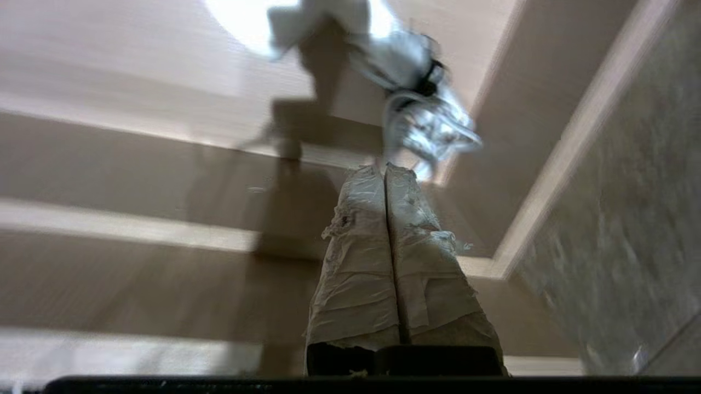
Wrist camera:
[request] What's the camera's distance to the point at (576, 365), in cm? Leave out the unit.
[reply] 31.7
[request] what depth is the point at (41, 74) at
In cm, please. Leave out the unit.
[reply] 26.5
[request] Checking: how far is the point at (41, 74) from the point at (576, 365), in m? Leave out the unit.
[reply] 0.505
